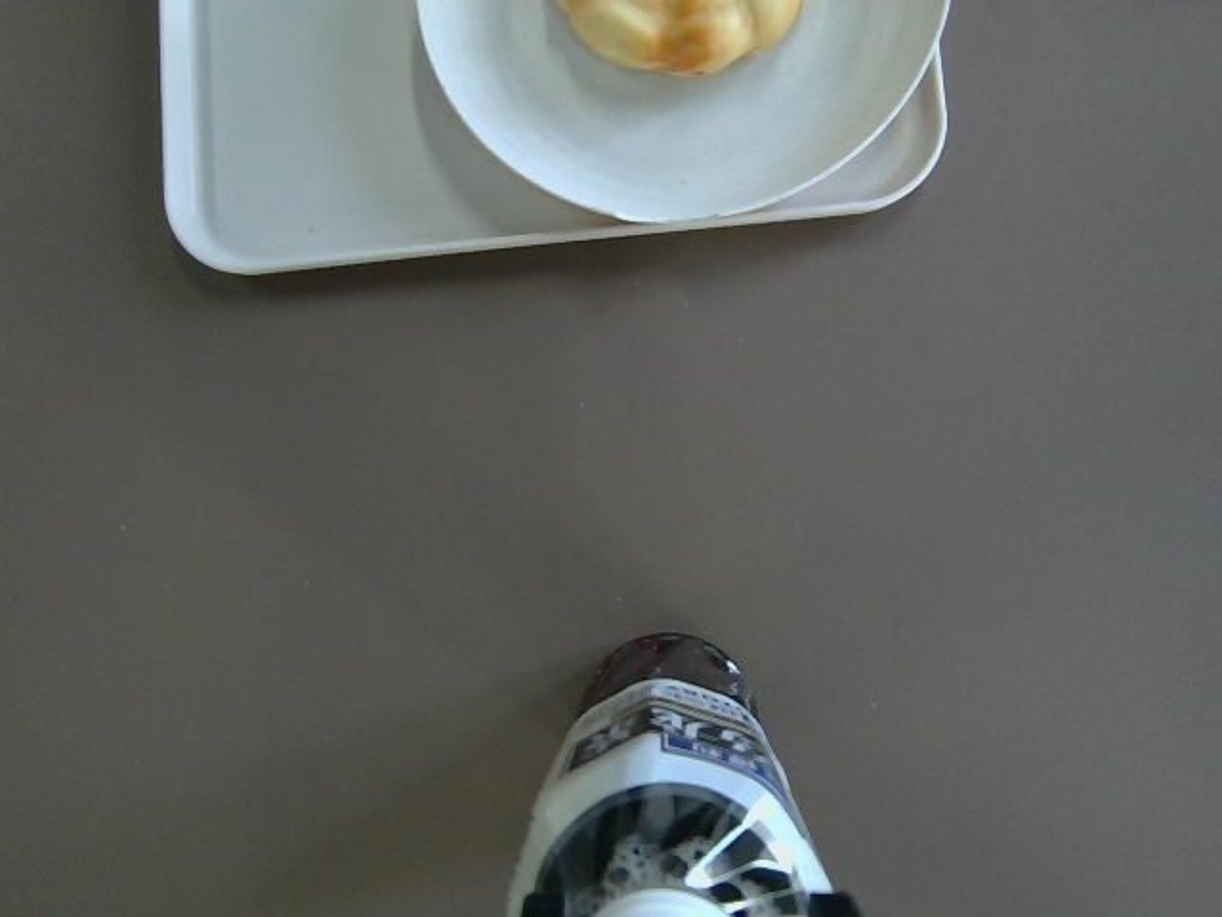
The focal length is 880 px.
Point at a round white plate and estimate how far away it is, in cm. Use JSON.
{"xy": [642, 148], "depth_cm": 34.6}
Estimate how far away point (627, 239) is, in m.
0.349
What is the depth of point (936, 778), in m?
0.325
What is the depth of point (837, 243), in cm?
34.2
